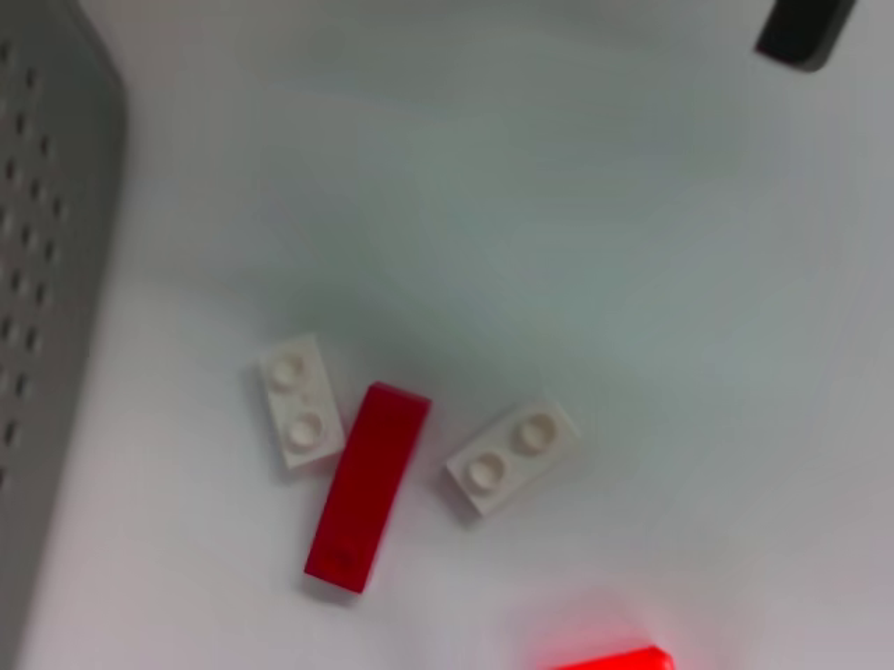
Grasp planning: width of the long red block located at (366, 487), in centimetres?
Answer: 1.6 centimetres.
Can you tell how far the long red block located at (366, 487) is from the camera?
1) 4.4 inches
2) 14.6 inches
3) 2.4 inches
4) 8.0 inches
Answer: 4) 8.0 inches
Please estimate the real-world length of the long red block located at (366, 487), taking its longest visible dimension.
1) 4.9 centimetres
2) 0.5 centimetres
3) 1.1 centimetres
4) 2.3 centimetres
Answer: 1) 4.9 centimetres
